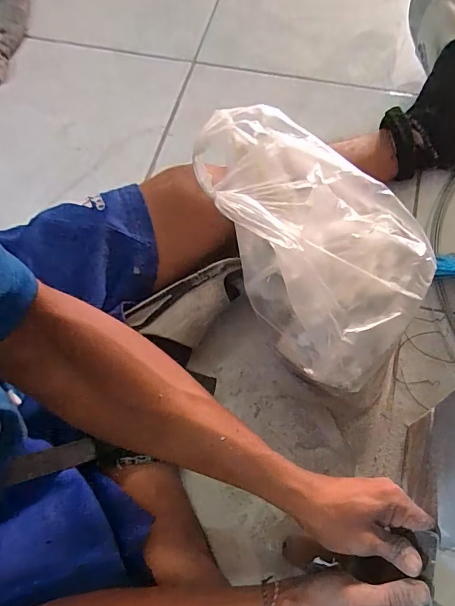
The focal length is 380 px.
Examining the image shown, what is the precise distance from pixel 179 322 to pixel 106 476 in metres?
0.18

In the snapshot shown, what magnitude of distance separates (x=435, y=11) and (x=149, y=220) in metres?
0.52

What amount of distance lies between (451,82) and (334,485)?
0.60m

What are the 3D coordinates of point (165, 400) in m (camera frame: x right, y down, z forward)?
(-0.041, 0.074, 0.275)

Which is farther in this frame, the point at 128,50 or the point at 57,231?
the point at 128,50

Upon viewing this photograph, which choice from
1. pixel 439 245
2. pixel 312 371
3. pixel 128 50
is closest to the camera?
pixel 312 371

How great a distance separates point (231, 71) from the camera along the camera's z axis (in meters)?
0.78

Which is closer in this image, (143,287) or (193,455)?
(193,455)

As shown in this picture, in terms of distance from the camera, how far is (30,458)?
1.191ft

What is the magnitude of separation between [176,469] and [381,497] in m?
0.23

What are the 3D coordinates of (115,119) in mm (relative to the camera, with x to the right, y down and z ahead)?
(-164, -268, 766)

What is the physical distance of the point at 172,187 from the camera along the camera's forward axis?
1.723 feet

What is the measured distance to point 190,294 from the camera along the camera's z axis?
0.46 meters

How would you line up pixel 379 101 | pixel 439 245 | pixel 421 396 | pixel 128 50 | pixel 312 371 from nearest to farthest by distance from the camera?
pixel 312 371 → pixel 421 396 → pixel 439 245 → pixel 379 101 → pixel 128 50

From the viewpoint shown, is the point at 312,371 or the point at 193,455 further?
the point at 312,371

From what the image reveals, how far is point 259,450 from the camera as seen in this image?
27.4cm

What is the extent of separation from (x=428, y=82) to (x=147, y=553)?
0.71m

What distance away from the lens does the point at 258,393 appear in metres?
0.47

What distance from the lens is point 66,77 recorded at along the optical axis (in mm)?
841

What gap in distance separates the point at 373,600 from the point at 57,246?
44.7 cm

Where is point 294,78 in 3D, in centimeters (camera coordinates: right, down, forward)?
(13.3, -36.4, 77.5)

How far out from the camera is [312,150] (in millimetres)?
427

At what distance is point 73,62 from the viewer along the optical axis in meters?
0.86
